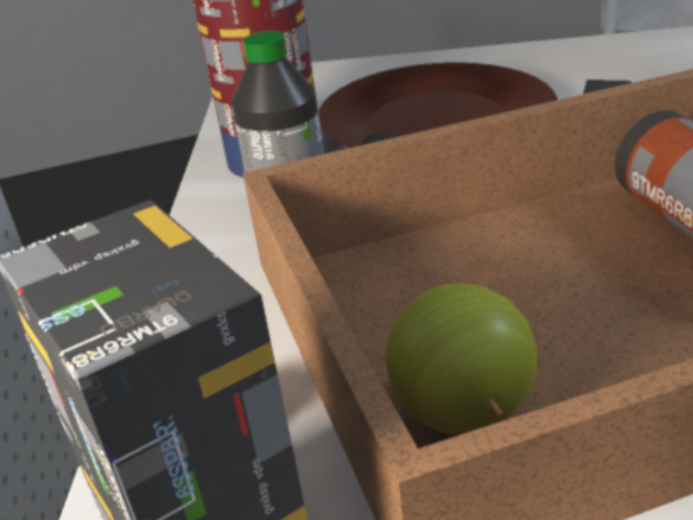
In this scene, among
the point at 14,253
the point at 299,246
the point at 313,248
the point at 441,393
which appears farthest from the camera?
the point at 313,248

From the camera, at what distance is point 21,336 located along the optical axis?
1.09 m

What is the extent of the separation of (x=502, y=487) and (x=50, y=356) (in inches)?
7.32

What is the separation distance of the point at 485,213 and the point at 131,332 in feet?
1.34

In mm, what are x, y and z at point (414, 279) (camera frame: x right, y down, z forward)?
(47, 13, 565)

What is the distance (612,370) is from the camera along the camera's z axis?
46.6cm

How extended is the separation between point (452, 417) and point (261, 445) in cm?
12.9

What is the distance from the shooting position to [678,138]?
21.97 inches

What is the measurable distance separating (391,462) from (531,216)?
0.33m

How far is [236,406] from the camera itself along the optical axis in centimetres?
29.0

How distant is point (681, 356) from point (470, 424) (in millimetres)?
148

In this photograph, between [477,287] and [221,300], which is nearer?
[221,300]

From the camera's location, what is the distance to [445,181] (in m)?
0.60

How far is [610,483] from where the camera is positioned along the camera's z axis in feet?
1.20

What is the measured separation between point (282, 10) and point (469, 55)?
13.31 inches

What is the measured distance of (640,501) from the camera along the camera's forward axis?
1.246 ft

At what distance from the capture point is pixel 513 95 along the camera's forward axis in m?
0.80

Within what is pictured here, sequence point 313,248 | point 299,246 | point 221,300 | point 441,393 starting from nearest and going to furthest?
1. point 221,300
2. point 441,393
3. point 299,246
4. point 313,248

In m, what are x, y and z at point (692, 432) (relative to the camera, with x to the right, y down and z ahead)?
(0.156, 0.078, 0.366)

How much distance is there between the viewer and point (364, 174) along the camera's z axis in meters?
0.58

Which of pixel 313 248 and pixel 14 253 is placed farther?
pixel 313 248

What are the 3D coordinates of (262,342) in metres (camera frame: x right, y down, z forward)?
(-0.029, 0.028, 0.285)
